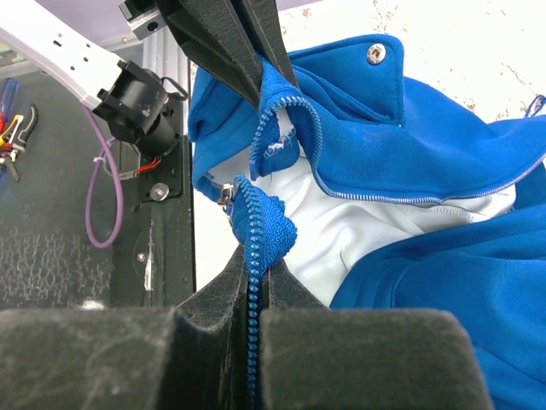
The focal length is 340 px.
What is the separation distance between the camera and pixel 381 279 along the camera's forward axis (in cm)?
34.4

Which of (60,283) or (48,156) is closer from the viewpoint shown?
(60,283)

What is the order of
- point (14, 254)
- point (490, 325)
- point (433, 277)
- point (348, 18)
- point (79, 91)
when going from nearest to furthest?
point (490, 325)
point (433, 277)
point (79, 91)
point (14, 254)
point (348, 18)

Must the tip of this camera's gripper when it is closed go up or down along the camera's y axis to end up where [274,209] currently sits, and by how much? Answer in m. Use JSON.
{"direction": "up", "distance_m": 0.019}

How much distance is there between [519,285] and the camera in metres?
0.245

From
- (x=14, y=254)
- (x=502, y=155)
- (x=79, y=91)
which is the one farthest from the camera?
(x=14, y=254)

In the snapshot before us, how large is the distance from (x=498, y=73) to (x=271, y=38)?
491 mm

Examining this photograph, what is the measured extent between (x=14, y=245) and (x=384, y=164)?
58.4 centimetres

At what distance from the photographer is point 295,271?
1.286 ft

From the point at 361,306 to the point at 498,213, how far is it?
173 millimetres

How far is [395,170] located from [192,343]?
22.1 centimetres

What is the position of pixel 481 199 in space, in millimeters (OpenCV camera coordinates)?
(211, -8, 339)

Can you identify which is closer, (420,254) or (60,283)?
(420,254)

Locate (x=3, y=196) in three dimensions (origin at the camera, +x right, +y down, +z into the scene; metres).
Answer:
(-0.472, -0.020, 0.572)

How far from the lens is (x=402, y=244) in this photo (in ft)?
1.215

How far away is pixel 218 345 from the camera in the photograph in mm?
46

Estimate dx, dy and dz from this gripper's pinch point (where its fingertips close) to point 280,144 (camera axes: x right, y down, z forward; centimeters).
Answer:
(0.8, -4.7, 0.0)

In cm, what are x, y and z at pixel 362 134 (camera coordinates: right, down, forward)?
(5.5, -4.6, 21.2)

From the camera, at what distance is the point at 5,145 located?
0.598m

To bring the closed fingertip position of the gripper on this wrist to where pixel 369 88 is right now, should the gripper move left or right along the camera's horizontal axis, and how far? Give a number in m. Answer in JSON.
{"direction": "right", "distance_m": 0.069}

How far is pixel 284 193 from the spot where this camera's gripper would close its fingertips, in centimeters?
25.7

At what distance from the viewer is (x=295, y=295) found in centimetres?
8.7

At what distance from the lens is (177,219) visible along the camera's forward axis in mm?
494

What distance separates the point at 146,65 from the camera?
0.628 metres

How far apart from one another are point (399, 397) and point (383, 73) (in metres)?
0.225

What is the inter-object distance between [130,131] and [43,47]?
124mm

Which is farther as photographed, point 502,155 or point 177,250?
point 177,250
